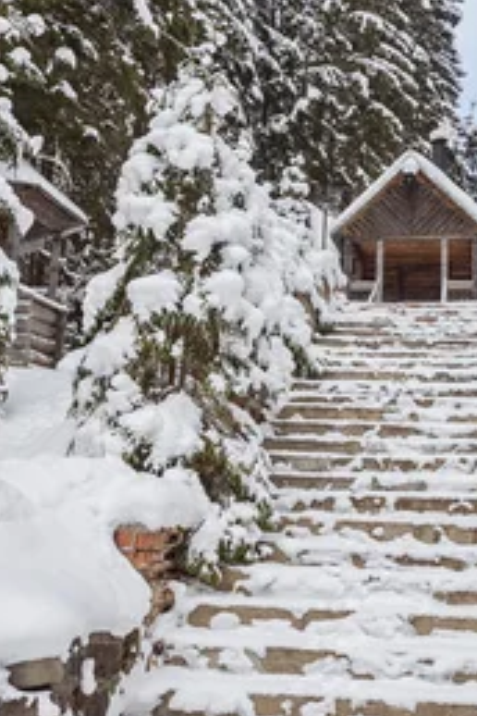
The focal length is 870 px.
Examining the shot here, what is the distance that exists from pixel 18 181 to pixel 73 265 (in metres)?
6.36

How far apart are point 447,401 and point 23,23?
539 cm

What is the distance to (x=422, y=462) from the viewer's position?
19.7 ft

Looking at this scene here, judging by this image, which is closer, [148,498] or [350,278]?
[148,498]

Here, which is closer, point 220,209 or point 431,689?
point 431,689

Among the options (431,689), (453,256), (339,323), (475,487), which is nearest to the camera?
(431,689)

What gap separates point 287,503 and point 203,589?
3.44 ft

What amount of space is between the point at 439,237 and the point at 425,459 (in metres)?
12.1

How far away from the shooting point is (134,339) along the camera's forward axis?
16.3 feet

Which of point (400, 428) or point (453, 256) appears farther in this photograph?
point (453, 256)

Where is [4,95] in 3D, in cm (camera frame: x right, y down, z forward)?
(-197, -226, 766)

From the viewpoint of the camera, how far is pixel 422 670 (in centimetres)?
400

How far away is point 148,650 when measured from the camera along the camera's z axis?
4.20 metres

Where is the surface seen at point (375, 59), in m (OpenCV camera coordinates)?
(3.56, -7.79, 21.96)

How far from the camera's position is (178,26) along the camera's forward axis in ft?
38.1

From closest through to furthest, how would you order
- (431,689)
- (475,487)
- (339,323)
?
1. (431,689)
2. (475,487)
3. (339,323)

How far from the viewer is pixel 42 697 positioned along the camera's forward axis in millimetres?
3052

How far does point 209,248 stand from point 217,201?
0.43m

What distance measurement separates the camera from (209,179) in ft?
17.4

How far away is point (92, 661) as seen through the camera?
357cm

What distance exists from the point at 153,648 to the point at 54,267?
10.8 meters

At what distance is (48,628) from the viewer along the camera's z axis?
3061mm

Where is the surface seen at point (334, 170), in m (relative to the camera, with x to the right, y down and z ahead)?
(2.42, -4.74, 21.58)
